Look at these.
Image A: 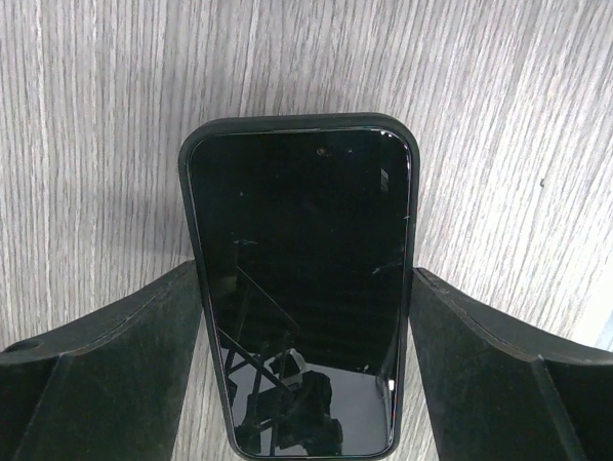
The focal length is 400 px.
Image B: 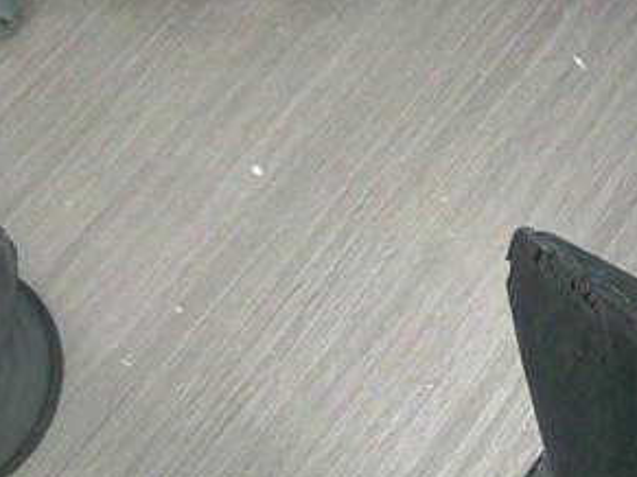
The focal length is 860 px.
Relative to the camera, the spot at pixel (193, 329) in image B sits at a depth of 41.8 cm.
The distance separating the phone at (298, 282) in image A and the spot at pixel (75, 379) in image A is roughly 8.7 cm.
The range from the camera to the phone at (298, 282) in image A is 14.5 cm.
